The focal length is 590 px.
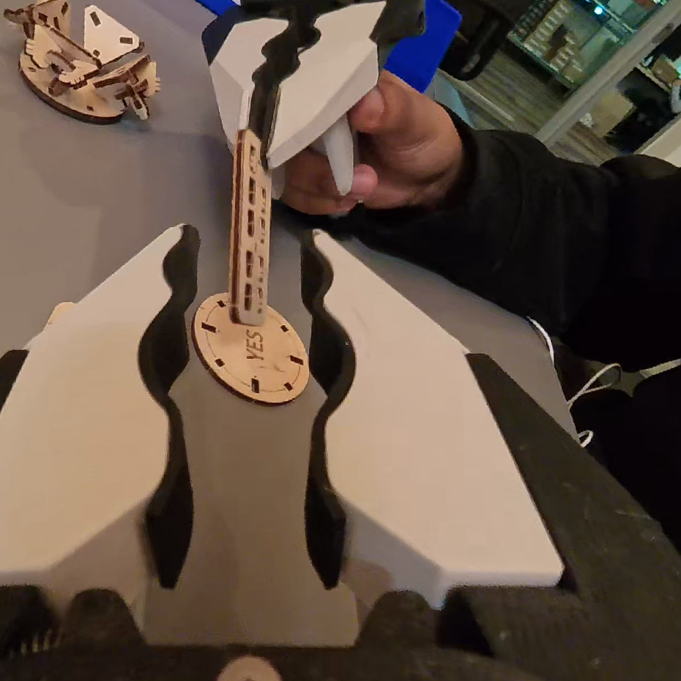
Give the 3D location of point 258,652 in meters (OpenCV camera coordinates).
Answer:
(-0.008, 0.028, 0.056)

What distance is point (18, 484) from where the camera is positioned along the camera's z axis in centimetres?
6.9

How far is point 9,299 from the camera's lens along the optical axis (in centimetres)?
17.7

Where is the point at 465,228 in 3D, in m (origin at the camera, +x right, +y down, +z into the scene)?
(0.068, -0.068, 0.349)

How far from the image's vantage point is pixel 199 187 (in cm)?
28.1

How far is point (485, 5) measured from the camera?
2.08m

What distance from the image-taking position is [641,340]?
0.43 m

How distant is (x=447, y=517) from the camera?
7.4 centimetres

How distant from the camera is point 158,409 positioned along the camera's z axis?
0.268 ft

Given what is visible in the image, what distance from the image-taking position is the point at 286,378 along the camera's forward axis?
234 millimetres

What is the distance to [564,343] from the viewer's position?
459 millimetres
